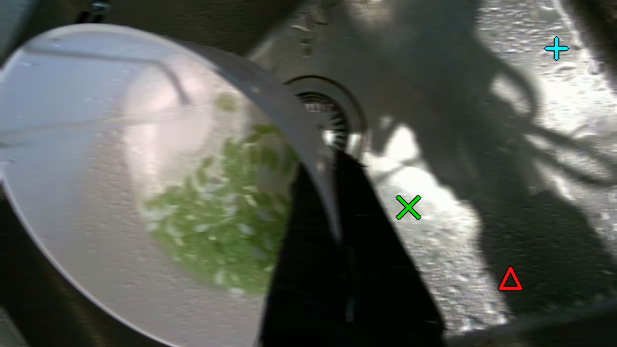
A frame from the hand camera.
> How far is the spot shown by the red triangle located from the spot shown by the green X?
About 11.0 centimeters, straight-line.
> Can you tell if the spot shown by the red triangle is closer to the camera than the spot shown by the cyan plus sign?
no
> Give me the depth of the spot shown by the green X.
Its depth is about 31.7 centimeters.
